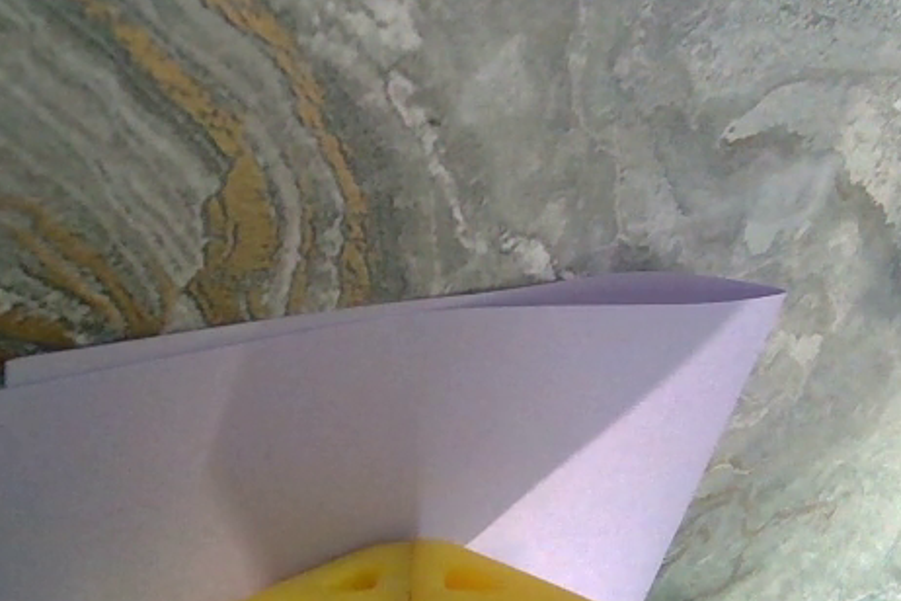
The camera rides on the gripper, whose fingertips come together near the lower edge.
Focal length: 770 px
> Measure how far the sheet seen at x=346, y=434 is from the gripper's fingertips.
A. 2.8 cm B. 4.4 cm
A.
